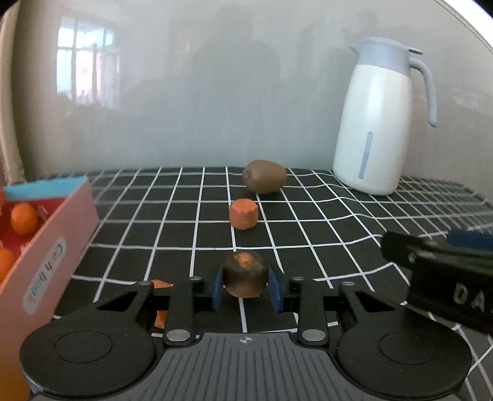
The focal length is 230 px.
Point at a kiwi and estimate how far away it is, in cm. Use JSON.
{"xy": [262, 176], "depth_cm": 29.5}
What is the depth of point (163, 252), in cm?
20.5
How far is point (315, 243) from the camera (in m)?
0.231
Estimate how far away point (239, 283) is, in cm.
13.4
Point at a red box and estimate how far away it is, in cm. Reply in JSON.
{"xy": [69, 213], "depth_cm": 16.3}
